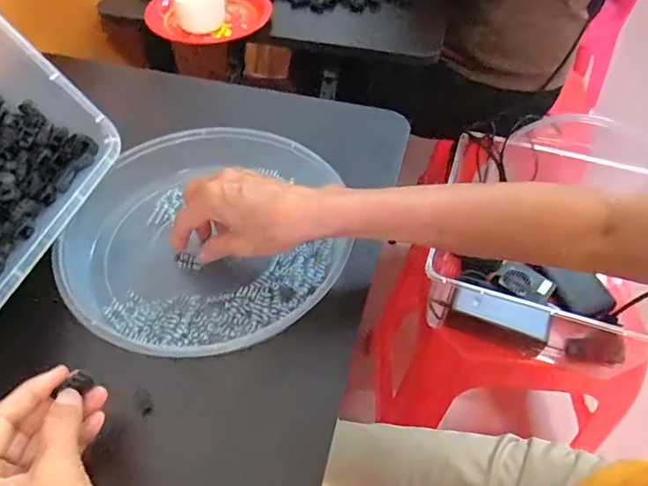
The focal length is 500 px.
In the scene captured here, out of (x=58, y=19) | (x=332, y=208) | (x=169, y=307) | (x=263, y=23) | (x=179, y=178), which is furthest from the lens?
(x=58, y=19)

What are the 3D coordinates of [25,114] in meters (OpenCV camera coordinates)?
(-0.247, -0.106, 0.410)

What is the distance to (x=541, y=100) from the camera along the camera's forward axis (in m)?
0.91

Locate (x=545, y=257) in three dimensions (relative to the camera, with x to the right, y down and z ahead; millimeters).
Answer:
(165, 11, 369)

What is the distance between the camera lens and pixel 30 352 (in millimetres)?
413

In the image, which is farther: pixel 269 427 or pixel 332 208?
pixel 269 427

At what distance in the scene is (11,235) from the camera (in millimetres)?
365

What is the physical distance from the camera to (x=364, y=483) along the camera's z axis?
20.06 inches

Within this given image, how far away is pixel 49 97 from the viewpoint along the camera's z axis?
0.40 meters

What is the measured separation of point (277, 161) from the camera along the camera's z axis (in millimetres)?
488

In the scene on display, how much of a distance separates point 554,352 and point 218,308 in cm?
50.0

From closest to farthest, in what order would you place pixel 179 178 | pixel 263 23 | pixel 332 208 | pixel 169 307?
pixel 332 208 → pixel 169 307 → pixel 179 178 → pixel 263 23

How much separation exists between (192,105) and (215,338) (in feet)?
1.12

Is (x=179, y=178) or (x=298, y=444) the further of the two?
(x=179, y=178)

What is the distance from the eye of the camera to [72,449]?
0.26m

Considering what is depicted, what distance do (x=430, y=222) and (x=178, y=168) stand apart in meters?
0.26

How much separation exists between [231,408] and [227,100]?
1.181 ft

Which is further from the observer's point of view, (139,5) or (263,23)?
(139,5)

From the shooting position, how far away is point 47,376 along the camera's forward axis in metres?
0.29

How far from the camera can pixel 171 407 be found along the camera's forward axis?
0.41m

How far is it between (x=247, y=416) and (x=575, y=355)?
475mm

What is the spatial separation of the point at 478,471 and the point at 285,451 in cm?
20.3

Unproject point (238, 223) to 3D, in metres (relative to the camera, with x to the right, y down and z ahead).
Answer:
(-0.063, -0.015, 0.364)
